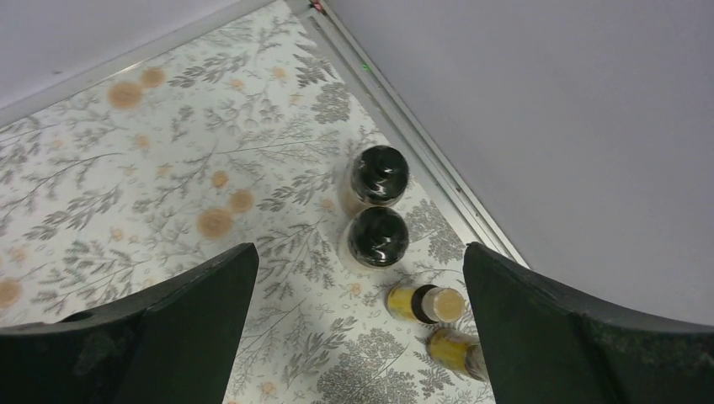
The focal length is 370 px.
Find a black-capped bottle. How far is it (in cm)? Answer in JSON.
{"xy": [375, 236], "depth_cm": 32.2}
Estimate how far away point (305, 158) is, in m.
0.470
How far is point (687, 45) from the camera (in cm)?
23.8
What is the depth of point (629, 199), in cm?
33.6
